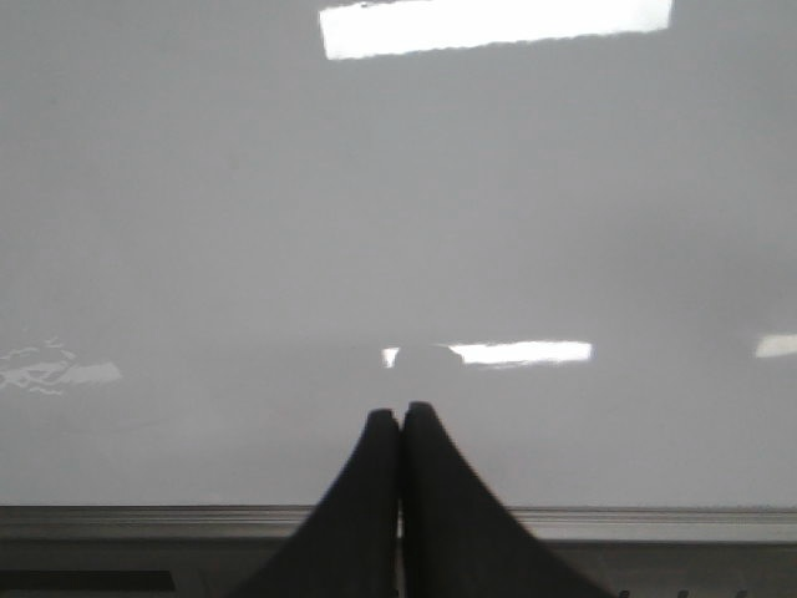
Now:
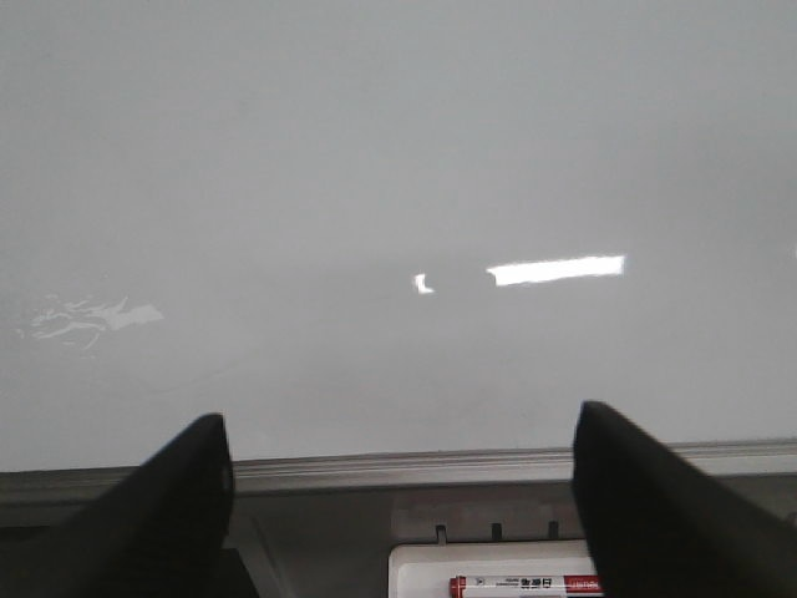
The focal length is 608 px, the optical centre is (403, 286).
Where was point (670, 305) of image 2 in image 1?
[631, 394]
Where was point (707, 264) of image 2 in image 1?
[666, 357]
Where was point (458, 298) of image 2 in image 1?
[430, 374]
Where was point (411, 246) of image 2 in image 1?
[387, 320]
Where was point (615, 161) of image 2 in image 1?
[582, 254]
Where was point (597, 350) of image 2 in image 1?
[561, 434]
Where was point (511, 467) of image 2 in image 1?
hidden
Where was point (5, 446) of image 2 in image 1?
out of view
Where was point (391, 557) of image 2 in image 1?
out of view
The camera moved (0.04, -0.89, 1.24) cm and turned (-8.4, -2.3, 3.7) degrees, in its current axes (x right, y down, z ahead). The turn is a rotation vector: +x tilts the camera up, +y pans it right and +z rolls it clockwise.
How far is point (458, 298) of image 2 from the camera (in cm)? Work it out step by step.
In image 1: (430, 374)
Lens distortion: small
With the camera's turn undone = (430, 374) rotated by (8.4, 2.3, -3.7) degrees = (457, 282)
Shift in y = 282 − 298 = -16 px
Pixels from centre = 282 − 286 = -4 px
Depth = (focal length × move down − pixels from centre × move ahead) ÷ shift = (608 × (-0.89) − (-4) × 1.24) ÷ (-16) = (-541.12 − (-4.96)) ÷ (-16) = -536.16 ÷ (-16) = 33.5 cm
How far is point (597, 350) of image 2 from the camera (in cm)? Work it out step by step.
In image 1: (561, 434)
Lens distortion: small
With the camera's turn undone = (561, 434) rotated by (8.4, 2.3, -3.7) degrees = (590, 332)
Shift in y = 332 − 350 = -18 px
Pixels from centre = 332 − 286 = 46 px
Depth = (focal length × move down − pixels from centre × move ahead) ÷ shift = (608 × (-0.89) − 46 × 1.24) ÷ (-18) = (-541.12 − 57.04) ÷ (-18) = -598.16 ÷ (-18) = 33.2 cm
